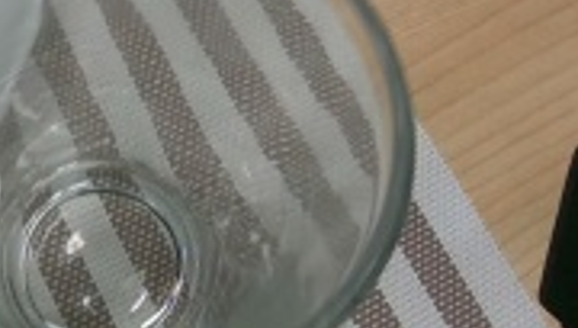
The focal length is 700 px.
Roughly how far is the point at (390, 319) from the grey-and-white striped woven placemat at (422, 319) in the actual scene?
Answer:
9 millimetres
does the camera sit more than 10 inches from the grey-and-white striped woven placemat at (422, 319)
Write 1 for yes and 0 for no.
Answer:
0
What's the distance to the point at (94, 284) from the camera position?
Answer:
174 millimetres
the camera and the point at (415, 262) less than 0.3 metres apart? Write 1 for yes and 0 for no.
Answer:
1
